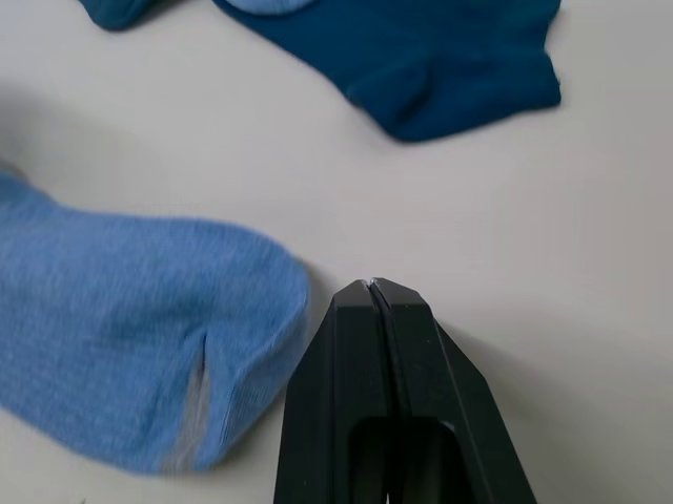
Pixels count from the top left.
How far into the scene is pixel x=89, y=407, counting from the camera?
Options: 0.12m | 0.19m

0.12m

How far into the scene is pixel x=399, y=68, counting from the camera?
Options: 0.17m | 0.75m | 1.59m | 0.35m

0.17m

How far into the scene is pixel x=208, y=261, counting from the camera?
Options: 0.21m | 0.39m | 0.12m

0.12m

How far into the scene is pixel x=273, y=361, counting from the camera?
Options: 0.05m | 0.10m

0.10m

How far into the scene is pixel x=326, y=323, counting from the camera?
Options: 0.04m | 0.08m | 0.03m

0.08m

How far into the scene is pixel x=410, y=475, counting from the camera?
Options: 0.04m | 0.02m | 0.06m

0.06m

Could you estimate how far pixel x=170, y=272 is from the camera?
Options: 0.19m | 0.12m

0.12m

